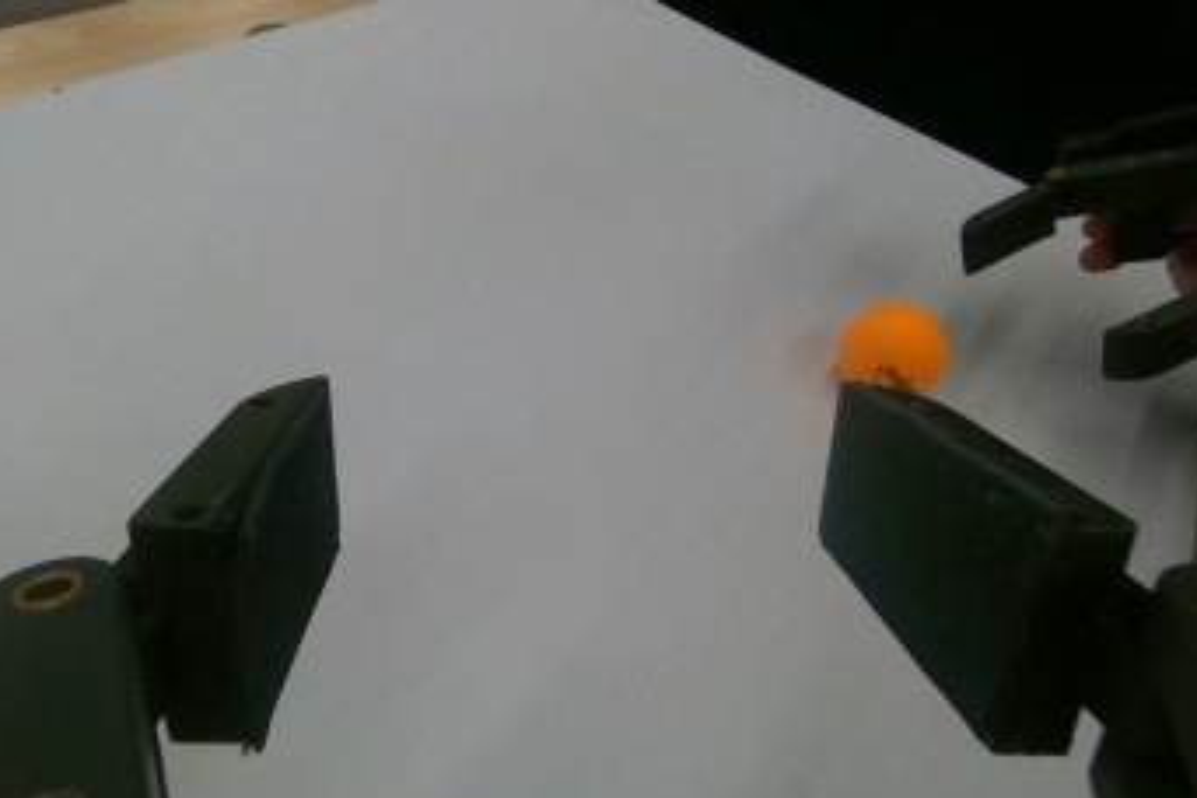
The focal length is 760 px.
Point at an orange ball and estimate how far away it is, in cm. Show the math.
Position in the image: (894, 348)
Edge pixels: (846, 336), (945, 354)
Apparent size = √((945 - 846)² + (354 - 336)²) = 101 px
Actual size ≈ 3.8 cm
Distance = focal length · actual size / apparent size = 760 · 3.8 / 101 = 28.6 cm
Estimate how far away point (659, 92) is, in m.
0.46
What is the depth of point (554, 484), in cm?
26.0
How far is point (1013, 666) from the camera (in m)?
0.07
